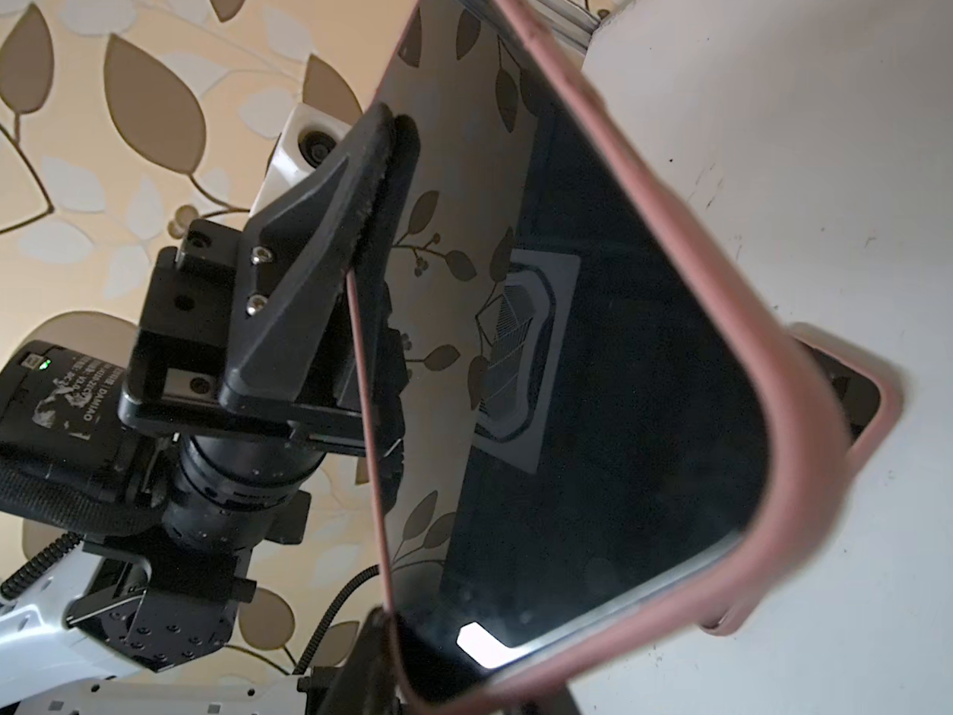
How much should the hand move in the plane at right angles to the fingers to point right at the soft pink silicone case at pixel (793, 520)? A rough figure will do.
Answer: Adjust 0.03 m to the right and 0.06 m up.
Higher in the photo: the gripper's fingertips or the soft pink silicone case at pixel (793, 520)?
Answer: In the photo, the soft pink silicone case at pixel (793, 520) appears higher than the gripper's fingertips.
